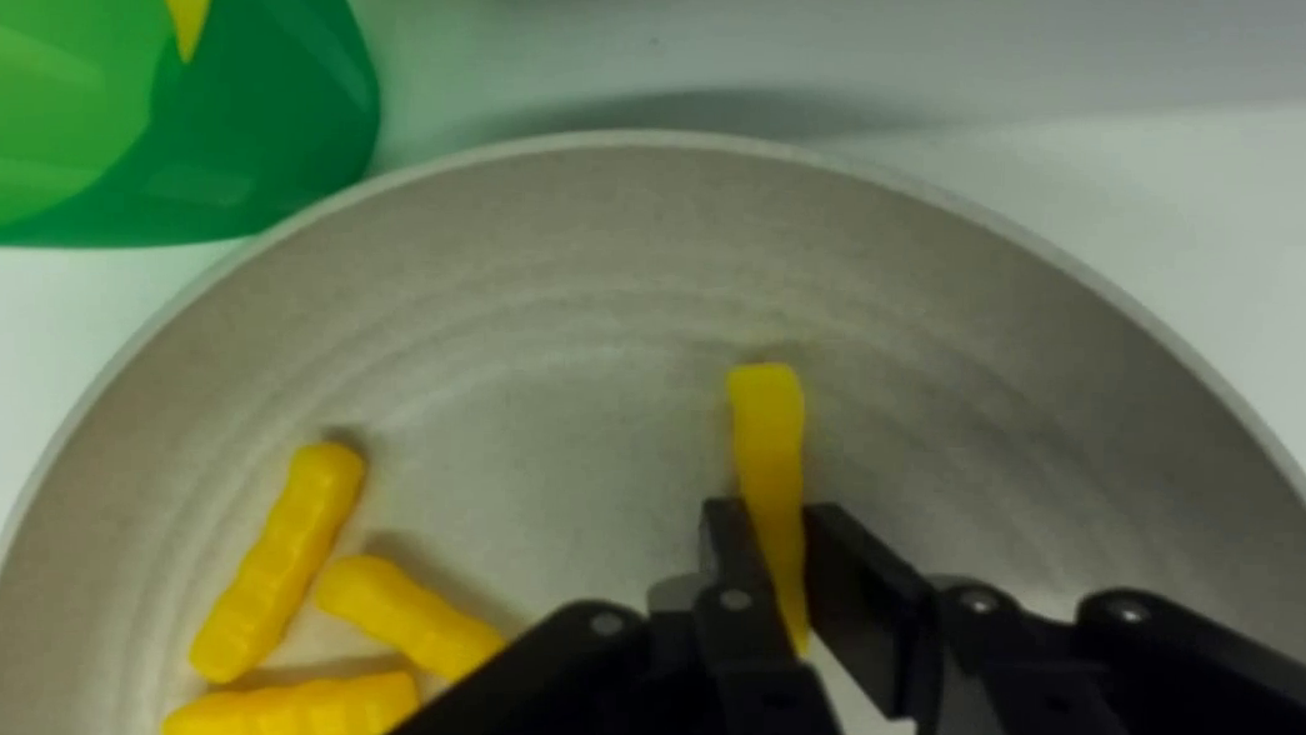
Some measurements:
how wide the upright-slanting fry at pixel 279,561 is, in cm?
Best guess: 1.3 cm.
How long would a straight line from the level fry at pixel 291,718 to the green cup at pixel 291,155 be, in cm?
Looks like 10.7 cm.
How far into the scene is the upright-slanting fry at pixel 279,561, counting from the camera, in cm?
Somewhere near 17.9 cm.
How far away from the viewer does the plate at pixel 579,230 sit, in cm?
The camera is 16.4 cm from the plate at pixel 579,230.
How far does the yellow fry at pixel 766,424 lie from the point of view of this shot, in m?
I'd estimate 0.169 m.
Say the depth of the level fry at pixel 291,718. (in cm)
I'd estimate 18.2 cm.
